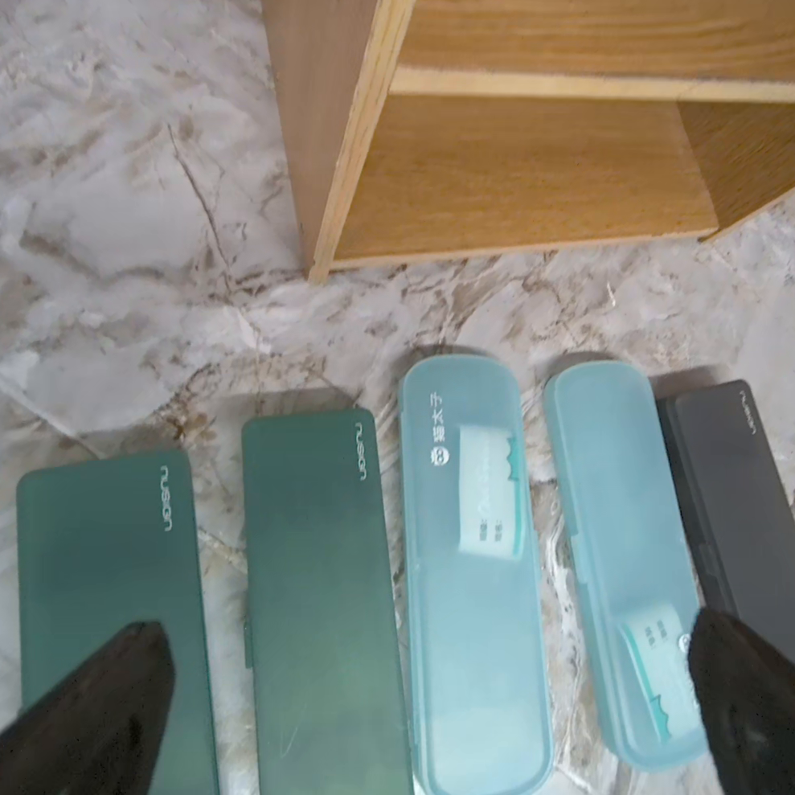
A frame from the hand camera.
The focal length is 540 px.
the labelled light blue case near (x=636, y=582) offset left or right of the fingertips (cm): right 12
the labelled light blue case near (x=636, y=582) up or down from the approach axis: down
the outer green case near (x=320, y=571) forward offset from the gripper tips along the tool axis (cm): 12
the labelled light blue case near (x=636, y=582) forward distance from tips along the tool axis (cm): 16
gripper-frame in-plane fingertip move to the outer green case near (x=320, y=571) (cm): left 5 / down 12
